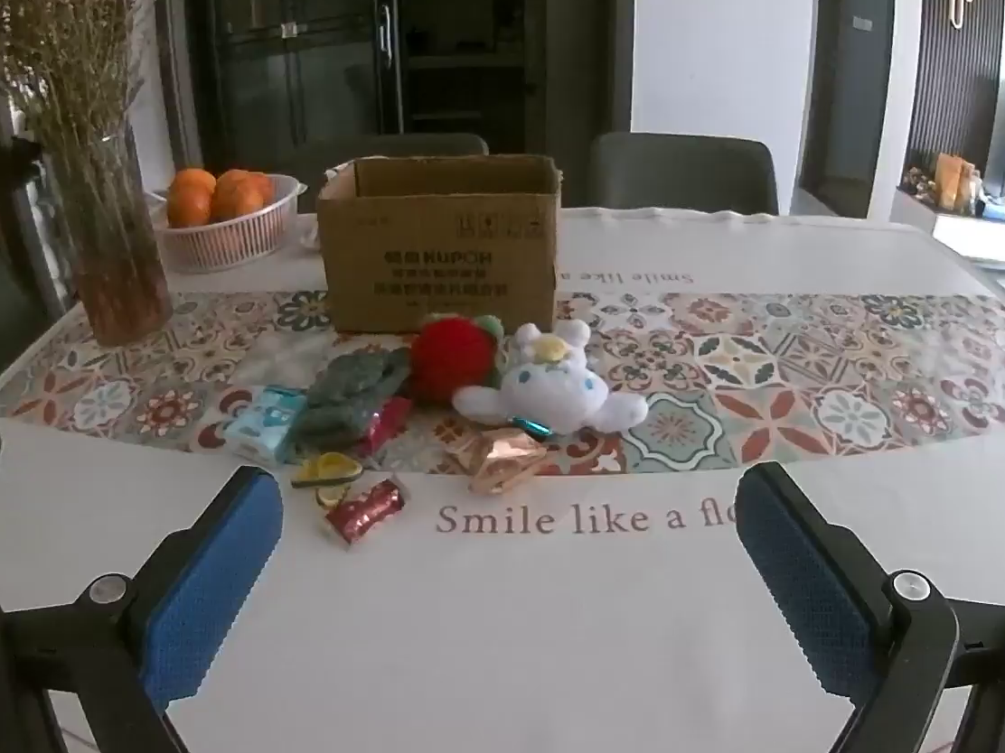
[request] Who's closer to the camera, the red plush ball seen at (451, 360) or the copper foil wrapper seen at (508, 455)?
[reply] The copper foil wrapper
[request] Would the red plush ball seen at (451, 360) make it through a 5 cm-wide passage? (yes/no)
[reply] No
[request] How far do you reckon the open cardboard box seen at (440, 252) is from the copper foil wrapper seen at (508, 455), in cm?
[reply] 22.3 cm
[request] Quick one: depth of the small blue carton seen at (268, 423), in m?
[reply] 0.410 m
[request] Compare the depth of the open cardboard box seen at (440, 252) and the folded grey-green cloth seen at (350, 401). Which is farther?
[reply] The open cardboard box
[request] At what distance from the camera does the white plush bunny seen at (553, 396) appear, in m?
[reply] 0.415 m
